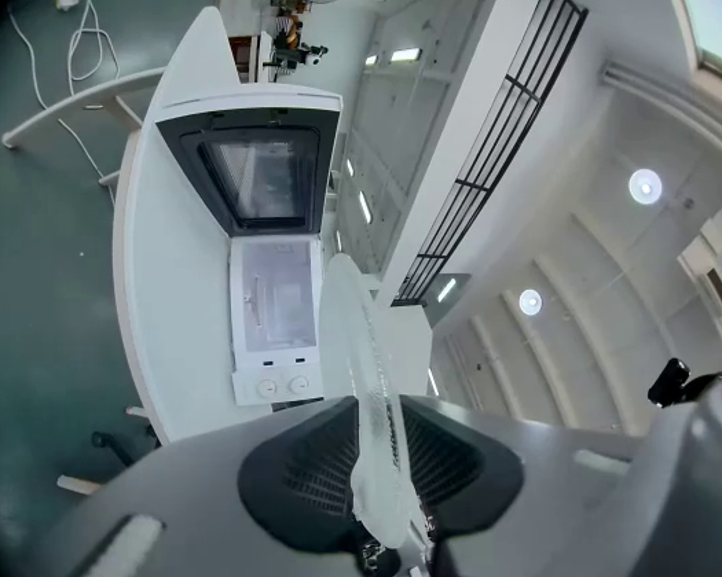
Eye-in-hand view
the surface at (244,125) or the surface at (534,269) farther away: The surface at (534,269)
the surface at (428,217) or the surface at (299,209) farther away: The surface at (428,217)
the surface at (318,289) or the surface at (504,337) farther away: The surface at (504,337)
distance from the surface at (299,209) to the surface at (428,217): 9.4 ft
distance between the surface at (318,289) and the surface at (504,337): 17.6 ft
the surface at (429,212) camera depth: 9.3 ft
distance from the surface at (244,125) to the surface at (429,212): 9.9 ft
